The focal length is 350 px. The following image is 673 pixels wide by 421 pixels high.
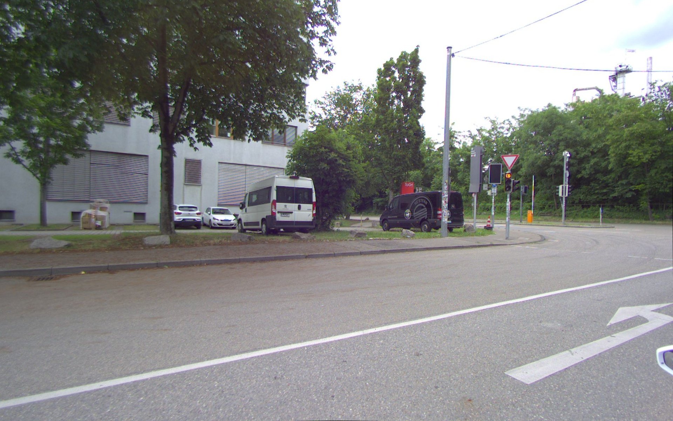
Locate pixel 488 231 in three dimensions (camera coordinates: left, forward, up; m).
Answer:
(-8.31, 19.27, -1.01)

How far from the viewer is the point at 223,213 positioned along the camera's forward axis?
2430 centimetres

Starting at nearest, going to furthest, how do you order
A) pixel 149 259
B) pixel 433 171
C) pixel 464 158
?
pixel 149 259
pixel 464 158
pixel 433 171

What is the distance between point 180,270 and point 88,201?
736 inches

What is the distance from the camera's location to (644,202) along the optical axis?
32219mm

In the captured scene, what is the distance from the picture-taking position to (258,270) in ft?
26.4

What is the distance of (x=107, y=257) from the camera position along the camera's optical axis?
27.8 feet

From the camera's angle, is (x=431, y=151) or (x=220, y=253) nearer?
(x=220, y=253)

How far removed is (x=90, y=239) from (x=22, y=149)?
12.3 m

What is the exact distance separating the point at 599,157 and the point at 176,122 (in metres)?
41.7

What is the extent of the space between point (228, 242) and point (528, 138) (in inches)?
1670

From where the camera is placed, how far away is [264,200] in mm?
14452

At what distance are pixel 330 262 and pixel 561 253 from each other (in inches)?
324

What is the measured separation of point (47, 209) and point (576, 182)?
52974mm

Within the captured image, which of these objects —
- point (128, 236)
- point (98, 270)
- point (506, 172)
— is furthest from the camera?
point (506, 172)

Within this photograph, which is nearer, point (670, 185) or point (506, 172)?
point (670, 185)

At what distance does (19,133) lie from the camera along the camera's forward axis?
58.5 feet

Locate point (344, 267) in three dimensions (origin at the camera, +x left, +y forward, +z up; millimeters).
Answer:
(-123, 8658, -1305)

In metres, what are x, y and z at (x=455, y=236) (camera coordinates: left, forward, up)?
(-5.39, 15.99, -1.07)

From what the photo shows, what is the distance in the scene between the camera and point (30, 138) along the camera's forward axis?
19633 millimetres

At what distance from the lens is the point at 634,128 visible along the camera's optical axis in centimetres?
2976

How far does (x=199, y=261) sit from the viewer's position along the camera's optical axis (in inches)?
350

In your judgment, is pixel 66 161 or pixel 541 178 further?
pixel 541 178
